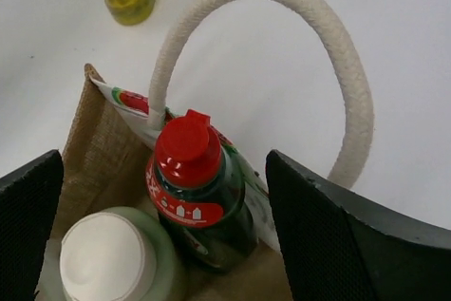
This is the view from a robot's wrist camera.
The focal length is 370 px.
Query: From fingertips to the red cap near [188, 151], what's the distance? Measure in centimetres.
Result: 1.3 centimeters in a straight line.
